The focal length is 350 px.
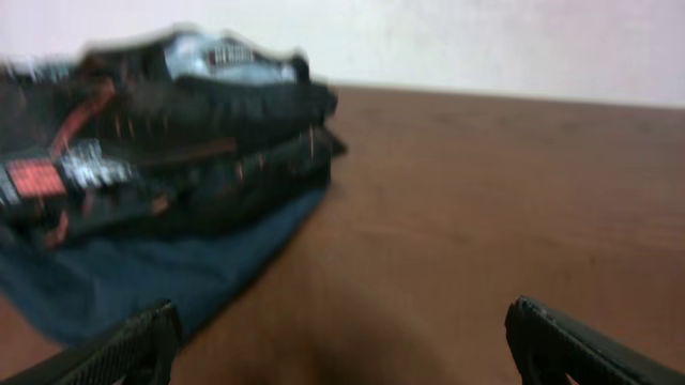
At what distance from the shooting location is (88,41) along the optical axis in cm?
56.6

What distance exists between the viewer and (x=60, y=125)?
0.677ft

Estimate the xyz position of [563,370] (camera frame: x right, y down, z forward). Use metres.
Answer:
(0.047, 0.038, 0.074)

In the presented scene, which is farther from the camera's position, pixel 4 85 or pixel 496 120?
pixel 496 120

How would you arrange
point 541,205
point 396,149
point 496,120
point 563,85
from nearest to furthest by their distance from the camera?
1. point 541,205
2. point 396,149
3. point 496,120
4. point 563,85

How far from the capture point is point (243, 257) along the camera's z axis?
0.803 ft

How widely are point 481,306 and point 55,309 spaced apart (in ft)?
0.95

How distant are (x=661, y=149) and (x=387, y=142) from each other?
0.41 meters

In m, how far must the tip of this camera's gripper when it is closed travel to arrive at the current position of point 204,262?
0.17

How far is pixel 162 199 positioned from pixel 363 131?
313mm

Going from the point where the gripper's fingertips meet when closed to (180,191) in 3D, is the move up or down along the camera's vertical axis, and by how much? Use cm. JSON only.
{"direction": "up", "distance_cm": 3.5}

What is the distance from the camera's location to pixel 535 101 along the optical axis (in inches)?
23.57

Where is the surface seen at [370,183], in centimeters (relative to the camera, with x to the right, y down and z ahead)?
(2.8, -1.1, 38.6)

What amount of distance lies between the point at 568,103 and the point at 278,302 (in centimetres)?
60.5

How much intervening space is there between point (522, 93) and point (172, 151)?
57.6 centimetres

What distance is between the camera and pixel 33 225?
0.18 metres

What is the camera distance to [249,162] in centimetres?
24.1

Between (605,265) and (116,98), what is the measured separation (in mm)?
430

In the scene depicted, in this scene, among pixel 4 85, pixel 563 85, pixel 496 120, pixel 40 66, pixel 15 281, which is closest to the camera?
pixel 15 281

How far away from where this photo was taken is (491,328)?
10.18 inches

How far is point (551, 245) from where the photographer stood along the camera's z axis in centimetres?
33.0

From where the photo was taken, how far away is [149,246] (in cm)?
22.5

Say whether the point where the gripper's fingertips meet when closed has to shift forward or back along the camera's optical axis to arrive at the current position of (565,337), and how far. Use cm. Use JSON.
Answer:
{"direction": "back", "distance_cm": 2.4}

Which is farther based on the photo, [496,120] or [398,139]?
[496,120]

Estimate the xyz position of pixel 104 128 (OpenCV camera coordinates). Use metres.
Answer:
(-0.150, -0.040, 0.215)

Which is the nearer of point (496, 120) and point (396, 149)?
point (396, 149)

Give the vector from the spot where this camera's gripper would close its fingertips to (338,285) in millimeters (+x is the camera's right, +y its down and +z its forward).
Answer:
(-4, 40, 184)
